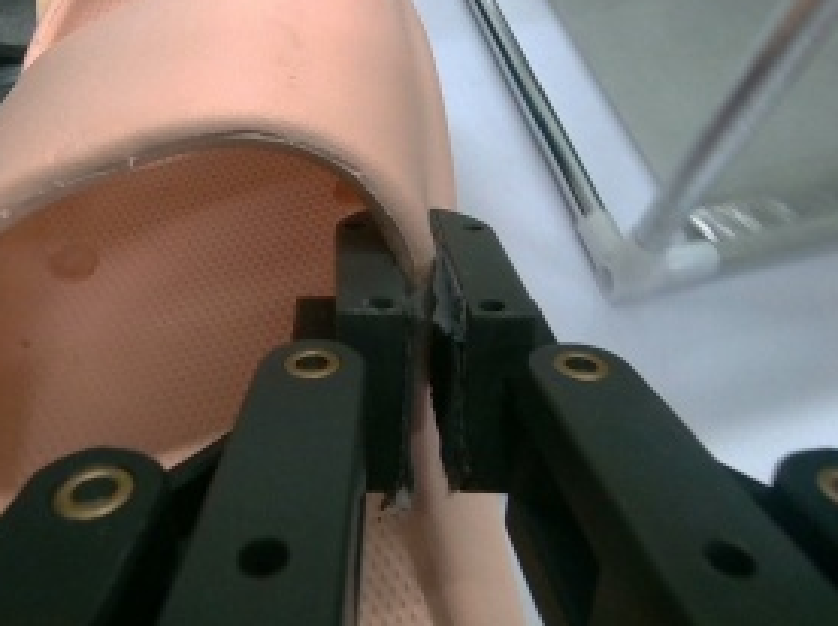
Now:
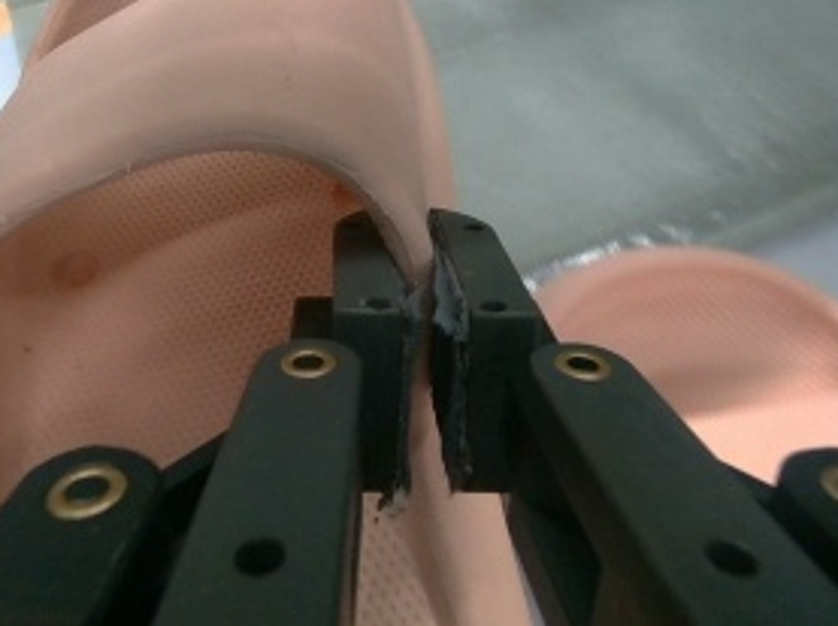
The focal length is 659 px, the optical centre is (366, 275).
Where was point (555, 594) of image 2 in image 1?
on the gripper
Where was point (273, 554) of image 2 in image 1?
on the gripper
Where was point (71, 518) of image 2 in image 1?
on the gripper
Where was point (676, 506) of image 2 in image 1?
on the gripper
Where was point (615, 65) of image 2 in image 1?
out of view
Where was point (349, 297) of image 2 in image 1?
on the gripper
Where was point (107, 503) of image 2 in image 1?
on the gripper
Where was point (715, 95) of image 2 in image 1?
out of view
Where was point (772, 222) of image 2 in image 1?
out of view
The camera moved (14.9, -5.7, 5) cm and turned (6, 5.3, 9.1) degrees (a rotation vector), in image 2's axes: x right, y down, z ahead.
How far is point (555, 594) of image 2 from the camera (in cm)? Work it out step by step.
Same point in image 1: it moves with the camera, so can't triangulate
Depth ≈ 7.1 cm
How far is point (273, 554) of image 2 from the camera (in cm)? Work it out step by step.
Same point in image 1: it moves with the camera, so can't triangulate
Depth ≈ 5.3 cm
